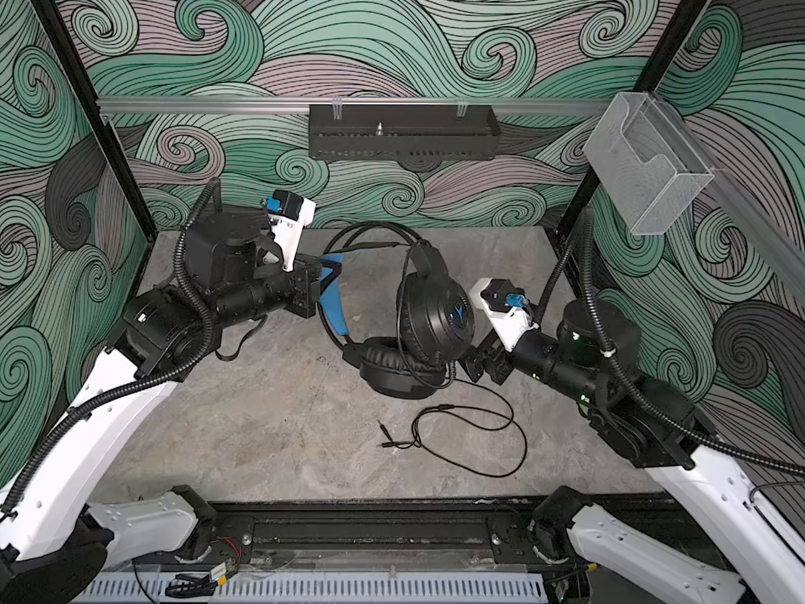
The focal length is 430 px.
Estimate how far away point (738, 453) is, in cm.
39.1
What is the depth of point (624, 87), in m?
0.970
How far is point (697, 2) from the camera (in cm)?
81.3
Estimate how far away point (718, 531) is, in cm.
41.4
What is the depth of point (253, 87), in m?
0.967
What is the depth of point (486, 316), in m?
0.532
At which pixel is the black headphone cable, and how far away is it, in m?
(415, 444), 0.854 m
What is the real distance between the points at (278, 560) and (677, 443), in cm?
62.0
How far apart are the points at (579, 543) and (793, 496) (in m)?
0.348
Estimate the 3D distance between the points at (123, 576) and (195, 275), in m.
0.614
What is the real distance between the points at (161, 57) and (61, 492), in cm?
84.6
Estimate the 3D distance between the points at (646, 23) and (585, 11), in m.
0.132
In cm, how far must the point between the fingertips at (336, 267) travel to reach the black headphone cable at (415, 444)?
45.4
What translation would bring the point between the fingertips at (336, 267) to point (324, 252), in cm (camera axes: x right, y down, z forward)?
-1.6, -1.9, -2.6
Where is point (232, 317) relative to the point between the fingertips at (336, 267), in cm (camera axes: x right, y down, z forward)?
-11.2, 5.5, -13.5
